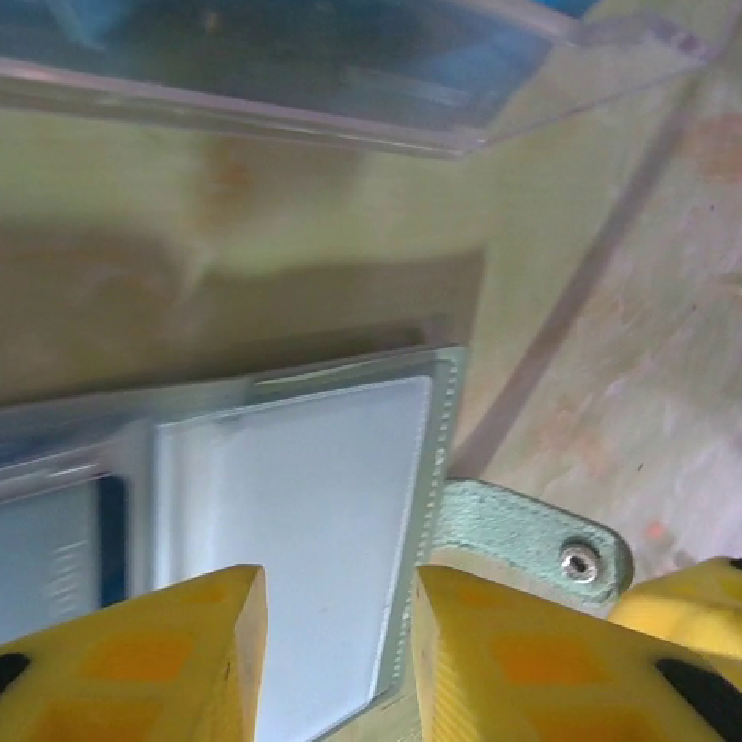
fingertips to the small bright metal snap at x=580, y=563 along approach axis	1.7 in
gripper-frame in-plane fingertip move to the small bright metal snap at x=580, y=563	Right 2.4 in / down 1.8 in
